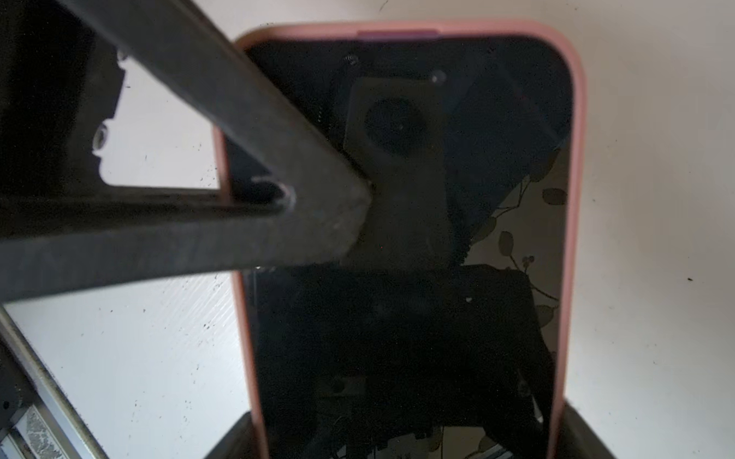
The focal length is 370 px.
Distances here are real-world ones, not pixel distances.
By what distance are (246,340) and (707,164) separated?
0.29 m

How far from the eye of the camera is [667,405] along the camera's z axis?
0.694ft

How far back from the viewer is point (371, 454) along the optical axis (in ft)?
0.32

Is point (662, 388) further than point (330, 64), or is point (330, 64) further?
point (662, 388)

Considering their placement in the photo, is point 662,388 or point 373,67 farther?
point 662,388

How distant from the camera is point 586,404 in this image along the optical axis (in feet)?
0.73

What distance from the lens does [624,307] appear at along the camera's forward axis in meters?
0.22

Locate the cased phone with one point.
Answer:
(405,311)

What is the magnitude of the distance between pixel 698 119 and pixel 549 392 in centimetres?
24.6

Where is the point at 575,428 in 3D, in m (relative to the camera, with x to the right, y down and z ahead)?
(0.048, 0.043, 0.081)

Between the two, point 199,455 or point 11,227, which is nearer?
point 11,227

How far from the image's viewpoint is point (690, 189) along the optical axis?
0.22m

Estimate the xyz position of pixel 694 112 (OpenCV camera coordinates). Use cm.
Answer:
(21.9, -7.3, 22.6)

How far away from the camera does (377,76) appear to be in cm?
7.6

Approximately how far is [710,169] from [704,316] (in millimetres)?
89

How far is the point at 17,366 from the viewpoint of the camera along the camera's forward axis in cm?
32.5

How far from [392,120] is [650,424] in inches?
10.02

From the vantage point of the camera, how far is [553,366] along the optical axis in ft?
0.29
